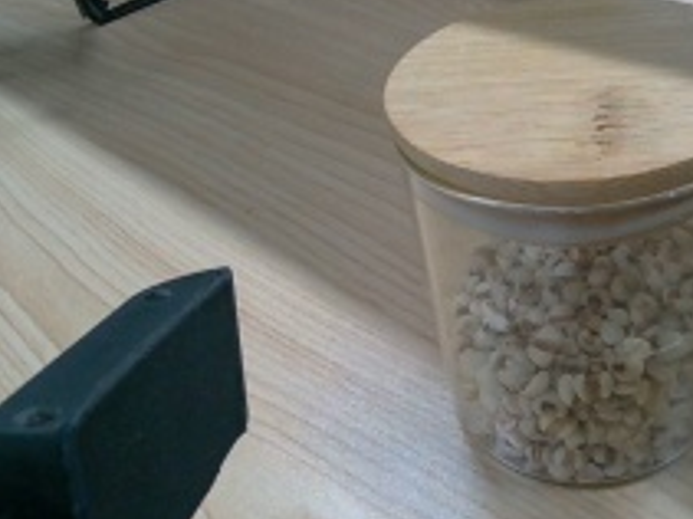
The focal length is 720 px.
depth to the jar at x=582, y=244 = 0.104 m
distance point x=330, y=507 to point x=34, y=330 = 0.120 m
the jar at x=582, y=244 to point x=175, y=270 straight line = 0.165 m
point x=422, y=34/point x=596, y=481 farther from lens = Point x=422, y=34
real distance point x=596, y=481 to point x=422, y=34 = 0.250 m
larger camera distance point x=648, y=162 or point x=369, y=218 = Point x=369, y=218
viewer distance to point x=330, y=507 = 0.163 m
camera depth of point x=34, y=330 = 0.235 m
